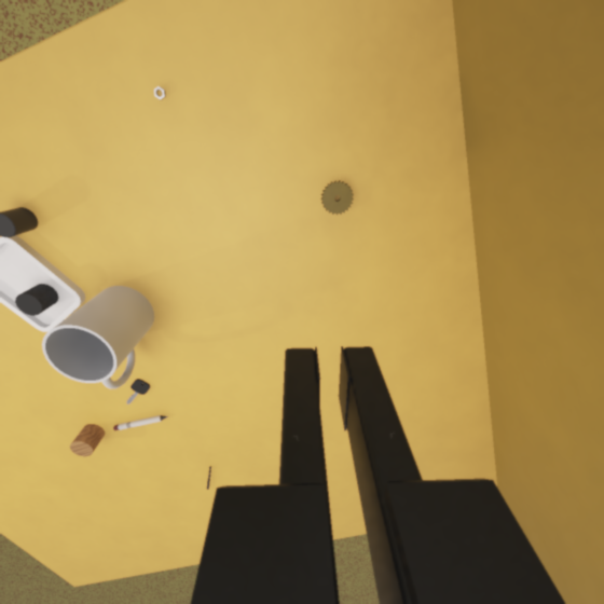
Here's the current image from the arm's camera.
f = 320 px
Does the camera see the pen seen at column 139, row 422 at a greater distance than the nut seen at column 156, row 95? Write 1 for yes and 0 for no.
1
From the key seen at column 138, row 388, how far is the tray seen at column 29, row 274?
21.6cm
depth from camera for the spot at column 468, row 64
29.4cm
depth check: the cap seen at column 37, row 299 beyond the key seen at column 138, row 388? Write 1 for yes and 0 for no.
0
Compute the depth of the cylinder seen at column 16, row 221 in camera coordinates.
35.4cm
From the gear seen at column 335, row 191, how far is the pen seen at column 139, row 422?
47.8cm
Please estimate how far the cylinder seen at column 16, row 221 lies from the cap seen at column 37, row 299.
9.5cm
Straight-line distance, the spot at column 587, row 86 to the nut seen at column 156, row 95?
35.1cm
